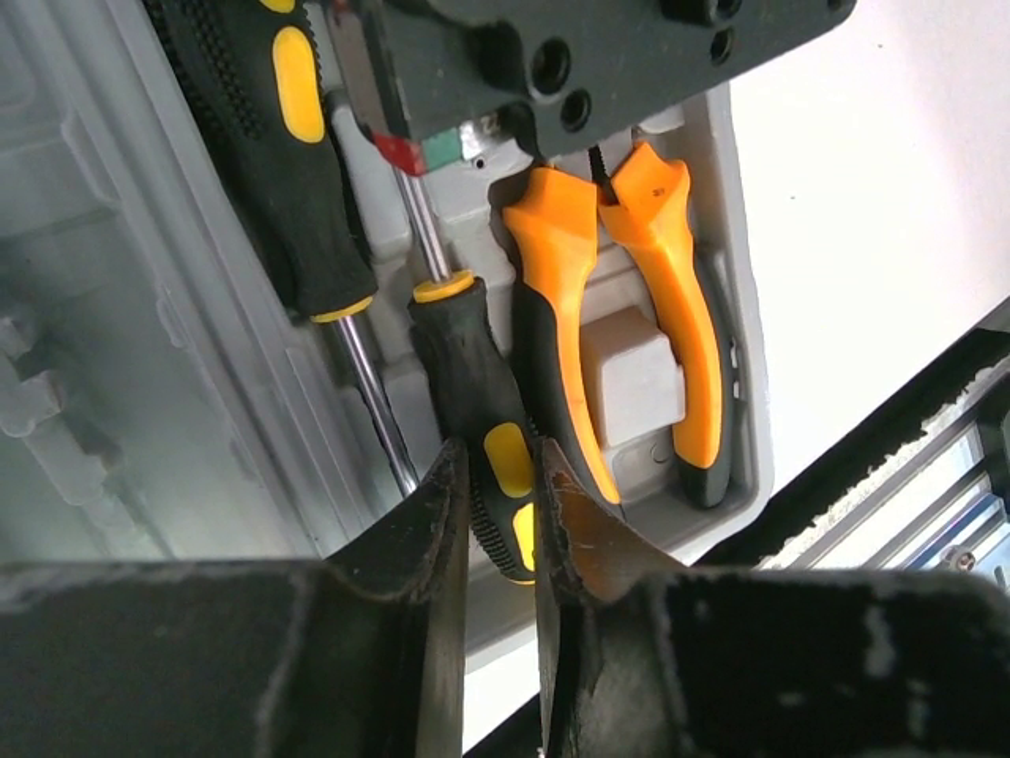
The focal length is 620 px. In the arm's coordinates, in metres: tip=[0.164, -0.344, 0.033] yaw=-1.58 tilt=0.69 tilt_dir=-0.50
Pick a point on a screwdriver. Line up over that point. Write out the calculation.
Screwdriver: at (475, 394)
Where the gripper would land: (500, 456)
Error right in the picture ≈ -0.007 m
Error up in the picture ≈ 0.018 m
Picture right, in the arm's axes = (cos(yaw), sin(yaw)) = (cos(-1.58), sin(-1.58)) = (-0.009, -1.000)
Picture up, in the arm's axes = (-sin(yaw), cos(yaw)) = (1.000, -0.009)
Move = error right × picture right + error up × picture up = -0.007 × (-0.009, -1.000) + 0.018 × (1.000, -0.009) = (0.018, 0.007) m
Goal = tip + move = (0.164, -0.344) + (0.018, 0.007) = (0.182, -0.337) m
Distance to move = √(0.018² + 0.007²) = 0.019 m
Already lined up (within 0.02 m)? 0.019 < 0.02, so yes
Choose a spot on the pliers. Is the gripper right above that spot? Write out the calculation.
Pliers: at (639, 204)
Where the gripper would land: (500, 456)
Error right in the picture ≈ 0.034 m
Error up in the picture ≈ 0.059 m
Picture right, in the arm's axes = (cos(yaw), sin(yaw)) = (cos(-1.58), sin(-1.58)) = (-0.009, -1.000)
Picture up, in the arm's axes = (-sin(yaw), cos(yaw)) = (1.000, -0.009)
Move = error right × picture right + error up × picture up = 0.034 × (-0.009, -1.000) + 0.059 × (1.000, -0.009) = (0.059, -0.035) m
Goal = tip + move = (0.164, -0.344) + (0.059, -0.035) = (0.223, -0.379) m
Distance to move = √(0.059² + (-0.035)²) = 0.069 m
Lined up (within 0.02 m)? 0.069 ≥ 0.02, so no
